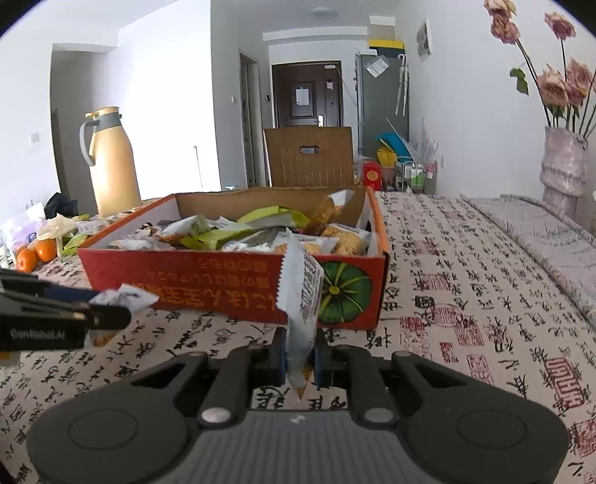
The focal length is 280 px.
Of the surface at (228, 363) and the surface at (132, 112), which lies nearer to the camera?
The surface at (228, 363).
Is the camera closer to the surface at (242, 153) than to the surface at (311, 77)?
Yep.
Figure out whether the surface at (360, 149) or the surface at (322, 78) is nearer the camera.
The surface at (360, 149).
how far between the surface at (242, 153) and the surface at (228, 363)
Answer in metres. A rough figure will do.
3.6 m.
Tell me the distance between the camera and the surface at (92, 103). Answer in metres. A rough figure will do.
2.4 m.
